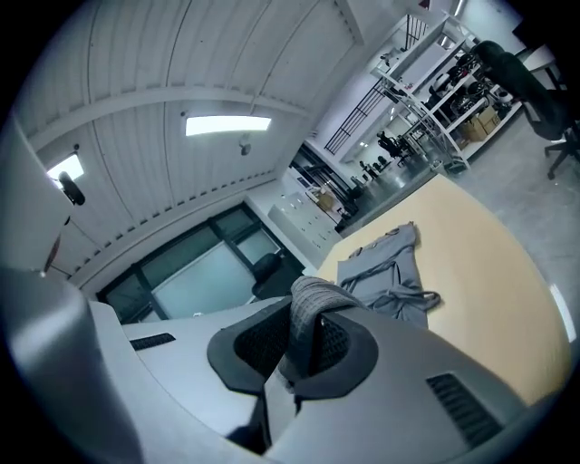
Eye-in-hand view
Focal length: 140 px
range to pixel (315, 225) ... 9.5 feet.
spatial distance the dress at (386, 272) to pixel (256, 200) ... 9.8 feet.
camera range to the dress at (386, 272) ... 1.4 feet.
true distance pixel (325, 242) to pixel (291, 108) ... 8.5 feet.
